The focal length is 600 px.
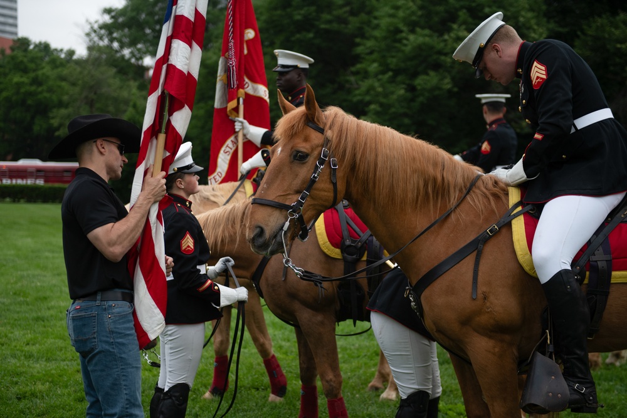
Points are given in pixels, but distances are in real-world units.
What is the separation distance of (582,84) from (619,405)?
4052 mm

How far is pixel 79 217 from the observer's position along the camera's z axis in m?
3.25

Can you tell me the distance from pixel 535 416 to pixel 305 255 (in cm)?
232

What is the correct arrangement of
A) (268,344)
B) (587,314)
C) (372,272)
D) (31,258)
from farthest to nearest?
1. (31,258)
2. (268,344)
3. (372,272)
4. (587,314)

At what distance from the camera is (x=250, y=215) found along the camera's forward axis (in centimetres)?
362

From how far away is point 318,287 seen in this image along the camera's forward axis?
5098 mm

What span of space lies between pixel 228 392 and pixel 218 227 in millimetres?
2248

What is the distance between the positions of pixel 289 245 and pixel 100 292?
1.12 m

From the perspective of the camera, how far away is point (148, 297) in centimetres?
343

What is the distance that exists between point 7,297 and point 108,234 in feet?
29.7

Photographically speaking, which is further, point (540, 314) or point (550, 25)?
point (550, 25)

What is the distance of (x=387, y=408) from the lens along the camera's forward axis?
6258mm

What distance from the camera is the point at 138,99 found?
3753 cm

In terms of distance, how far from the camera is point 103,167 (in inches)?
138

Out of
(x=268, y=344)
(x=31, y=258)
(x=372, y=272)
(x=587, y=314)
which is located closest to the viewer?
(x=587, y=314)

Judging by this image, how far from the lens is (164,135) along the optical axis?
3.58 meters

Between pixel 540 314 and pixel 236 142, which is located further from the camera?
pixel 236 142

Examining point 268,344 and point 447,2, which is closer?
point 268,344

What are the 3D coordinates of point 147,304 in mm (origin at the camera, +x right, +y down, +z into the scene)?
(-956, 547, 3420)

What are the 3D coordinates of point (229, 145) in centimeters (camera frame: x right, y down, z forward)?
(-107, -81, 757)

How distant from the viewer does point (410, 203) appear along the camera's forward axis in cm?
372

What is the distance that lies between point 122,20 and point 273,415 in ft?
170

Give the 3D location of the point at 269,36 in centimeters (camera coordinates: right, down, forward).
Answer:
(-181, -706, 2438)
